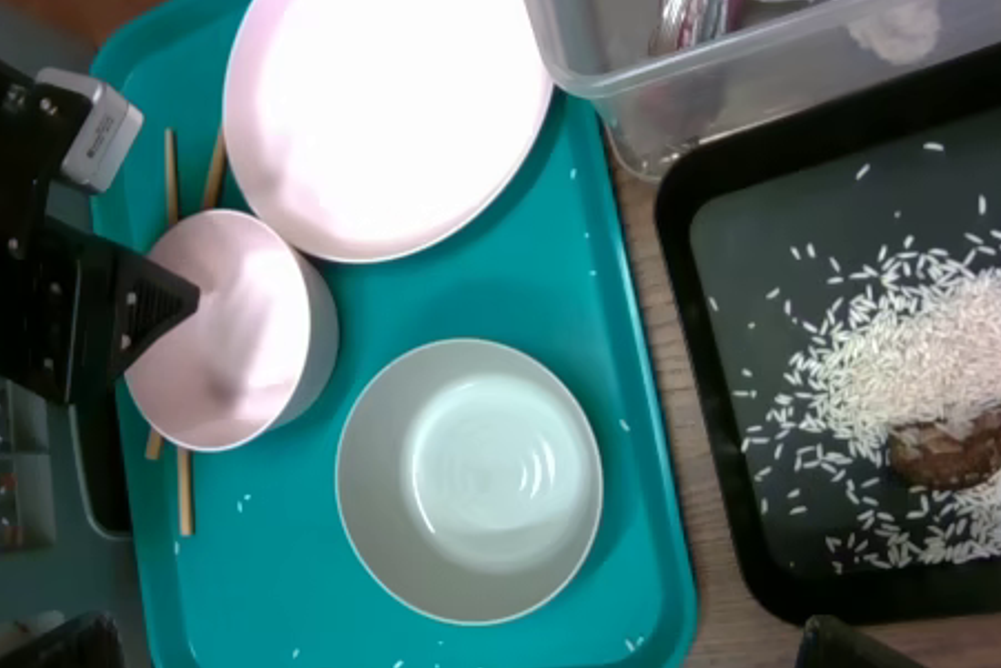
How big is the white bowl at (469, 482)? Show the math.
Physical size ≈ 12.0 cm
Opposite edges: (468, 340), (468, 622)
Apparent size = 622 - 340 = 282 px
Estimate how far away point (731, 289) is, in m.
0.306
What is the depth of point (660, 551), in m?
0.312
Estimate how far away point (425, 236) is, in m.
0.349
